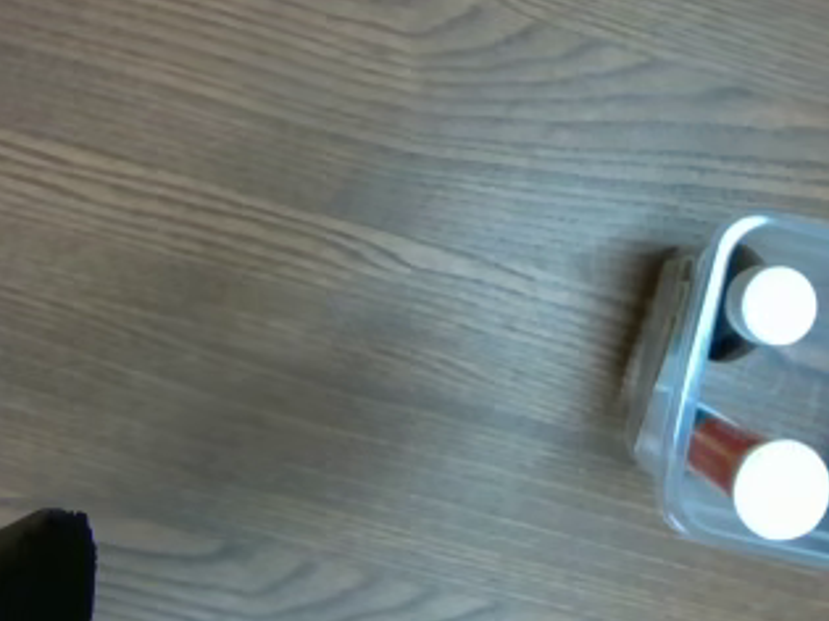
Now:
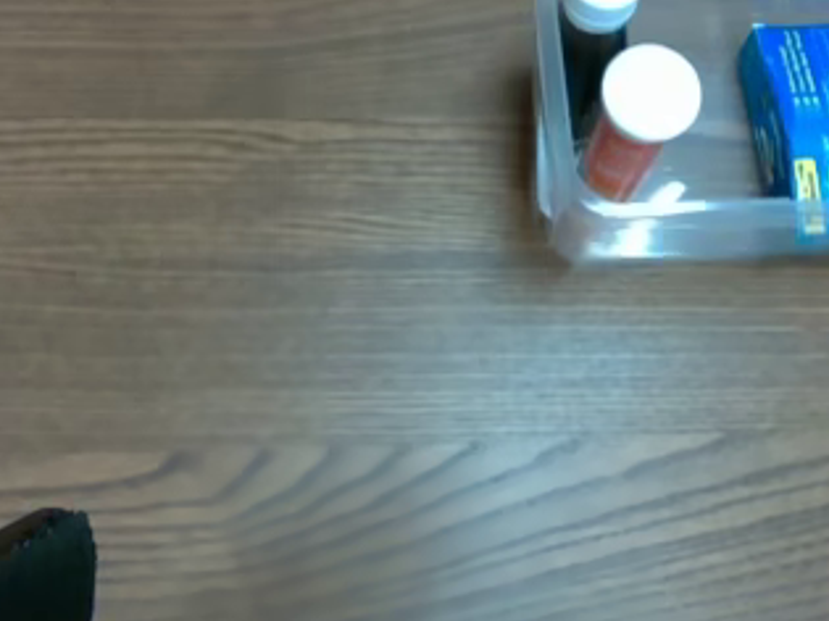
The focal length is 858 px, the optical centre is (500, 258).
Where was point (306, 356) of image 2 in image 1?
[368, 485]
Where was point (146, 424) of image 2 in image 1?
[208, 510]
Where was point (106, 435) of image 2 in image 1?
[170, 511]
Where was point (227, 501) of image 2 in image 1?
[266, 598]
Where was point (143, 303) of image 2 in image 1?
[229, 393]
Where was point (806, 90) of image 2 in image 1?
out of view
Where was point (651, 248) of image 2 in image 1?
hidden
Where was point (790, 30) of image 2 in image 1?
out of view
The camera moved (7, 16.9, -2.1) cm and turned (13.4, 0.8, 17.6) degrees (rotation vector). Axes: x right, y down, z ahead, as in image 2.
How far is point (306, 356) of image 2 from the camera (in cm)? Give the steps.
Same point in image 1: (368, 485)
Lens distortion: small
With the camera's turn undone = (368, 485) rotated by (-13.4, -0.8, -17.6) degrees = (457, 752)
Shift in y = 752 − 356 = 396 px
Pixels from centre = 752 − 258 = 494 px
Depth = (focal length × move down − pixels from centre × move ahead) / shift = (858 × 16.9 − 494 × (-2.1)) / 396 = (14500.2 − (-1037.4)) / 396 = 15537.6 / 396 = 39.2 cm
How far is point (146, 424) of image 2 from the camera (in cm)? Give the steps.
Same point in image 1: (208, 510)
Lens distortion: small
With the camera's turn undone = (208, 510) rotated by (-13.4, -0.8, -17.6) degrees = (294, 840)
Shift in y = 840 − 424 = 416 px
Pixels from centre = 840 − 258 = 582 px
Depth = (focal length × move down − pixels from centre × move ahead) / shift = (858 × 16.9 − 582 × (-2.1)) / 416 = (14500.2 − (-1222.2)) / 416 = 15722.4 / 416 = 37.8 cm
